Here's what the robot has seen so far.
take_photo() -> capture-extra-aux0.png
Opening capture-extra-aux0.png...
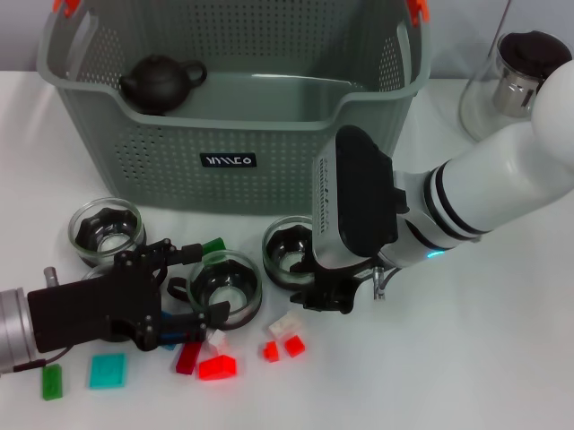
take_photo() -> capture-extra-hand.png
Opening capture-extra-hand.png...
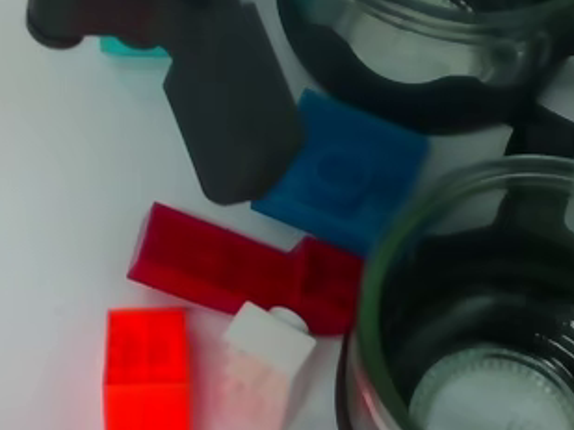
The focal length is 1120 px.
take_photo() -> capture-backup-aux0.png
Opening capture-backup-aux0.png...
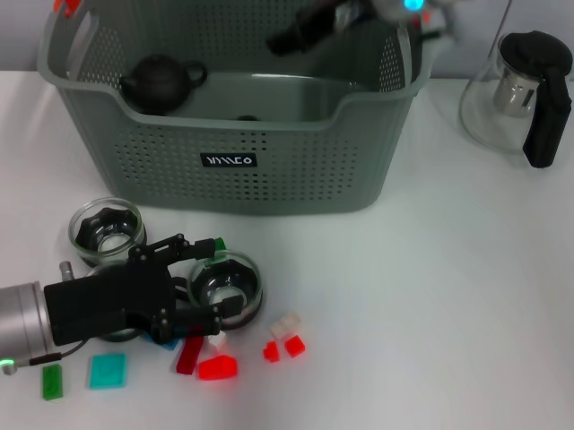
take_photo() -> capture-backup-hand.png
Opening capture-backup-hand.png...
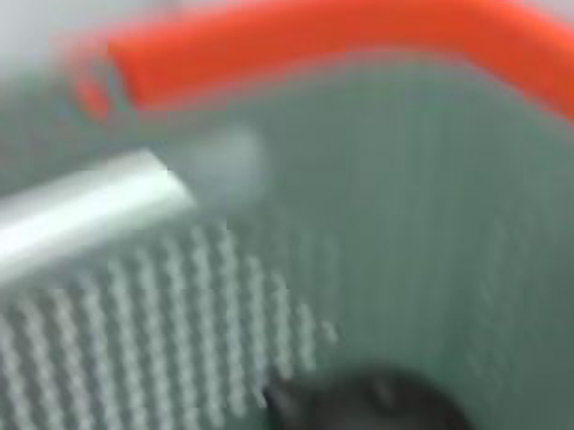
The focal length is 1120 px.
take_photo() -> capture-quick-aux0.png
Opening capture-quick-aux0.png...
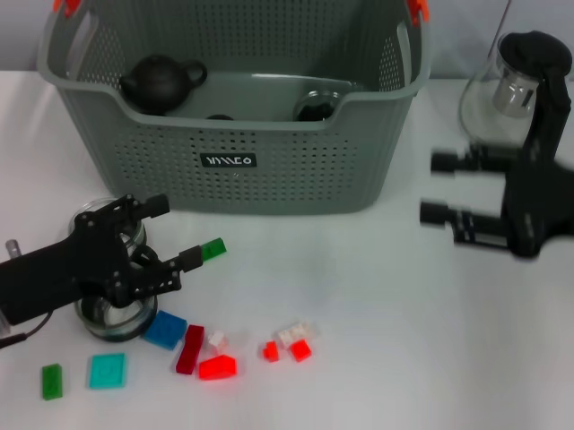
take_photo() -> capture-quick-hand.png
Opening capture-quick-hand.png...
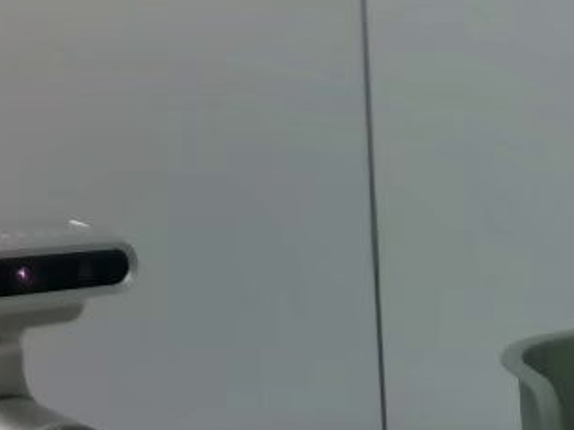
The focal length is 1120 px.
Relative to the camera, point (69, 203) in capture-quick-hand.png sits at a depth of 830 millimeters.
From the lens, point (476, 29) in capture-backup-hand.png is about 356 millimeters away.
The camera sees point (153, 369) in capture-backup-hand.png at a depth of 401 millimeters.
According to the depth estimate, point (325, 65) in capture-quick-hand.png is 838 millimeters from the camera.
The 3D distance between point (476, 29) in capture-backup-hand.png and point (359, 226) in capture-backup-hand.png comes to 87 millimeters.
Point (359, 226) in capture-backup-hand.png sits 405 millimeters from the camera.
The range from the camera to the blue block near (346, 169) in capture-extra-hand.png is 259 millimeters.
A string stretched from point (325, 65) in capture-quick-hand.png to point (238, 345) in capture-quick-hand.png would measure 225 millimeters.
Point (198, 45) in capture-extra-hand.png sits 138 millimeters from the camera.
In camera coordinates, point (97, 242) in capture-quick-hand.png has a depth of 525 millimeters.
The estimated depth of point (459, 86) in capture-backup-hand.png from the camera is 362 millimeters.
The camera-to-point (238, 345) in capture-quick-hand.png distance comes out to 871 millimeters.
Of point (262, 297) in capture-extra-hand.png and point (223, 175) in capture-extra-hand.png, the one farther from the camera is point (262, 297) in capture-extra-hand.png.
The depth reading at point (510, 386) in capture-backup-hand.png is 416 millimeters.
